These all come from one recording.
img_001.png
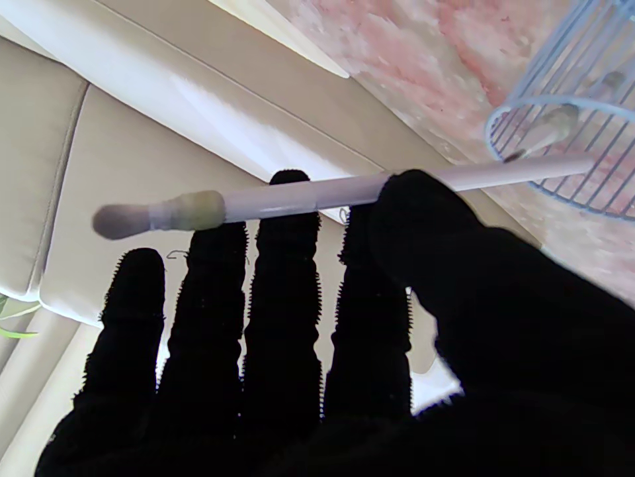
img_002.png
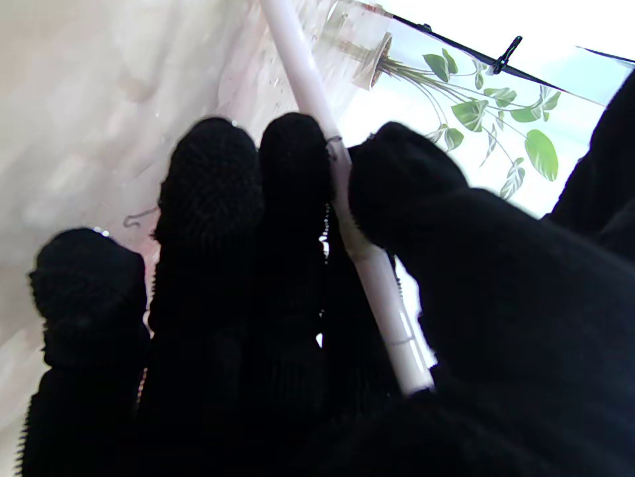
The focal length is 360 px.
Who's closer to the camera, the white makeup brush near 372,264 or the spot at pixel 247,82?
The white makeup brush near 372,264

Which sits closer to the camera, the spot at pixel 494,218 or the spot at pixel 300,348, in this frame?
The spot at pixel 494,218

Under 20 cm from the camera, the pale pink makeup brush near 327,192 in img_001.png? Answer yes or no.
Yes

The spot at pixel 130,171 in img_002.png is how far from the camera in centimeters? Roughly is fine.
13 cm

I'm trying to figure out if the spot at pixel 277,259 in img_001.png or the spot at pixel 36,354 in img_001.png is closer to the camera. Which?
The spot at pixel 277,259 in img_001.png

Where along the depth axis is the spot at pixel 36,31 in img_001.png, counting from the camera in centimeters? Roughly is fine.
30 cm

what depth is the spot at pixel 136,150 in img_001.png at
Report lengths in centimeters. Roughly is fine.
36 cm

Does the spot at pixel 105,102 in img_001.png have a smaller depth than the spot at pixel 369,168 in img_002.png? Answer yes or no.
No

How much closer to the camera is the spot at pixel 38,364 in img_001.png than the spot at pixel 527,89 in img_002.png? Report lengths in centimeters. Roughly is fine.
62 cm

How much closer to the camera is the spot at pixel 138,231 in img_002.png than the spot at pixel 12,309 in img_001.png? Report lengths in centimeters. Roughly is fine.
19 cm

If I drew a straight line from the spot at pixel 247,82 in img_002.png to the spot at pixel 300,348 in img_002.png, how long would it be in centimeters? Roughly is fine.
15 cm

